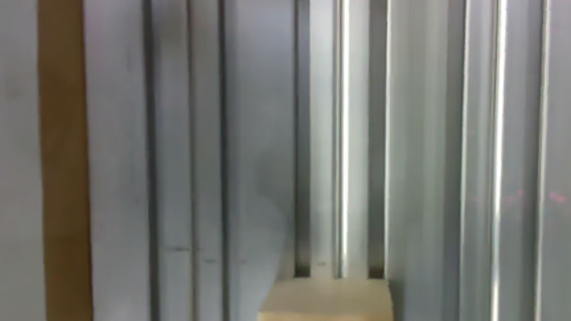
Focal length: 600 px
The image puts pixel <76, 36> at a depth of 32 centimeters.
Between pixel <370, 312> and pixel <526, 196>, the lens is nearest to pixel <370, 312>.
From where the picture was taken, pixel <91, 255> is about 33 centimeters away.
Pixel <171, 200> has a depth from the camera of 33 centimeters.
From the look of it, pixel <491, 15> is 30 centimeters from the camera.
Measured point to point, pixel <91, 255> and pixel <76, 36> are 12 centimeters apart.
